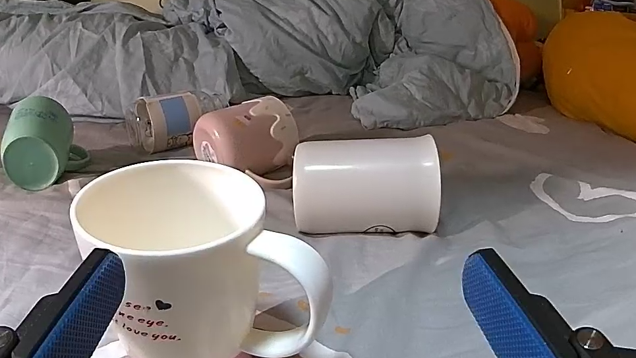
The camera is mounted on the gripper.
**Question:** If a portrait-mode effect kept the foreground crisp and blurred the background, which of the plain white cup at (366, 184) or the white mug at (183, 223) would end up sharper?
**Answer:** the white mug

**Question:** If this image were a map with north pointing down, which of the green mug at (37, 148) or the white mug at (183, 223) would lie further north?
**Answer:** the white mug

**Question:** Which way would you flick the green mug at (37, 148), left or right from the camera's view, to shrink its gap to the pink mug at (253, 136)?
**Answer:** right

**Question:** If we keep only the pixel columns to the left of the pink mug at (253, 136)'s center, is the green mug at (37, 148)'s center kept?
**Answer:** yes

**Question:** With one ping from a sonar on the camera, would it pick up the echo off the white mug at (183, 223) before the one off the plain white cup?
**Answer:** yes

